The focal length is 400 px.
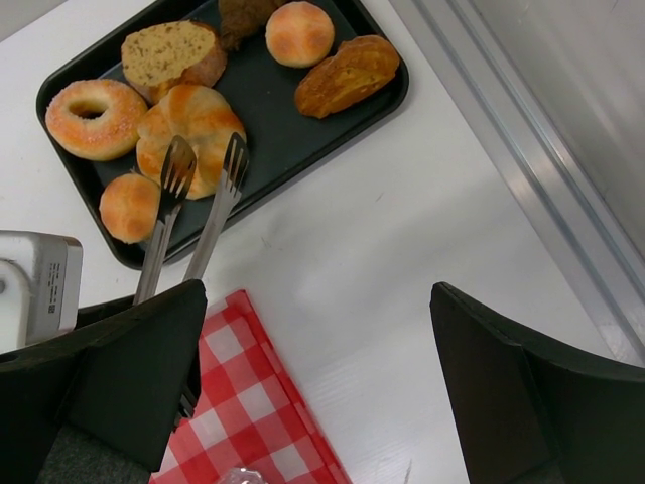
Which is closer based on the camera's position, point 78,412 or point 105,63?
point 78,412

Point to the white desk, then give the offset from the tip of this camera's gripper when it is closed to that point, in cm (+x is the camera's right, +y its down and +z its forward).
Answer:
(403, 232), offset (7.6, -2.6, 23.5)

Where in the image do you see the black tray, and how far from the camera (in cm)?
[293, 110], 40.6 cm

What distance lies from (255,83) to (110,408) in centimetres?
38.3

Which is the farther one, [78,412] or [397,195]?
[397,195]

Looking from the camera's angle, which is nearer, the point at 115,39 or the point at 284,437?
the point at 284,437

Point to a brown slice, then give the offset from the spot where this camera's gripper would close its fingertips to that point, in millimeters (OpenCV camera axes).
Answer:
(166, 51), offset (-163, -211, 252)

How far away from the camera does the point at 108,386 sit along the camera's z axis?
89 mm

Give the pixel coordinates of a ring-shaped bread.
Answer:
(110, 137)

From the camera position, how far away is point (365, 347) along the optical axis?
1.240 feet

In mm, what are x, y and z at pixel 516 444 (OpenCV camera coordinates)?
(37, 41, 77)

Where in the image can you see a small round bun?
[128,207]

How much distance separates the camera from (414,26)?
0.415 m

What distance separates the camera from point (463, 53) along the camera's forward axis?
0.410m

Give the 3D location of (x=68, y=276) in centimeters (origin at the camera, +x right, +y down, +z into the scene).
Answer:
(-10.9, 1.5, 16.1)

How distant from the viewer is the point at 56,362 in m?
0.074

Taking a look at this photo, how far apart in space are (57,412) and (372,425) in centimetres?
34.2

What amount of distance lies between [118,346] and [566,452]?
0.094m

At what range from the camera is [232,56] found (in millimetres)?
419

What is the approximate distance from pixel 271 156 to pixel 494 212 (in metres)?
0.226

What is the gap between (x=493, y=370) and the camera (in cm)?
8.9

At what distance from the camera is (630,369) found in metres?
0.068
